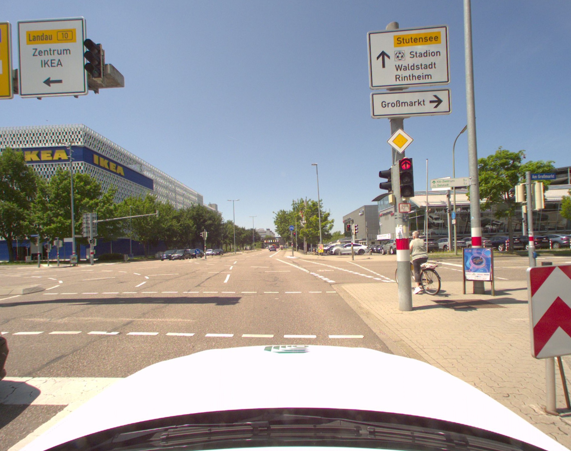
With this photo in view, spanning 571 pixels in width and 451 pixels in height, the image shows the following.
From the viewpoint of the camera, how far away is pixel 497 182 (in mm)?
19090

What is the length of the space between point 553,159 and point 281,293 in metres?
22.0

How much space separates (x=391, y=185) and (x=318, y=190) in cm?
2437

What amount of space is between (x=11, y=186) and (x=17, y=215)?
5.73 m

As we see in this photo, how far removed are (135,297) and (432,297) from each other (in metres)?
8.20

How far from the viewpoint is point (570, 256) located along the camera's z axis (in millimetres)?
17694

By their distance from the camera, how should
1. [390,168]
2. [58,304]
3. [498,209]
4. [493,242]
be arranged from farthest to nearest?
[493,242] → [498,209] → [58,304] → [390,168]

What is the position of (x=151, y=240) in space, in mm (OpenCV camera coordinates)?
(-28075, 3124, 57083)

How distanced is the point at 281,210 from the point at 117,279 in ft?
176

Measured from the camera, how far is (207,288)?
911 cm

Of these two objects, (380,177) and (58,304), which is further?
(58,304)

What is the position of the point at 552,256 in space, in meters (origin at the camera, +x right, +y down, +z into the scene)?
(17.94, 2.07, 18.43)

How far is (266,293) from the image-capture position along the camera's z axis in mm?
8126

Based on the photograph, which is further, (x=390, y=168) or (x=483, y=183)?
(x=483, y=183)

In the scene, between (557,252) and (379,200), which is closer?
(557,252)

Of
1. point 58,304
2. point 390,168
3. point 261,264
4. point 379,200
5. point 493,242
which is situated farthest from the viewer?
point 379,200

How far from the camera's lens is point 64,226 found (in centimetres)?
4099

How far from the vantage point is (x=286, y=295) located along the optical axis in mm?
7929

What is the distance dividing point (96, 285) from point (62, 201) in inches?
1696

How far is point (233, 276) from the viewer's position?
42.3 ft

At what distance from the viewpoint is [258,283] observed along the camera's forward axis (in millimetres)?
10235

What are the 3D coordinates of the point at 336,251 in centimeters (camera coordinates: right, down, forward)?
(609, 312, 3237)

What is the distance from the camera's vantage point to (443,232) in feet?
140
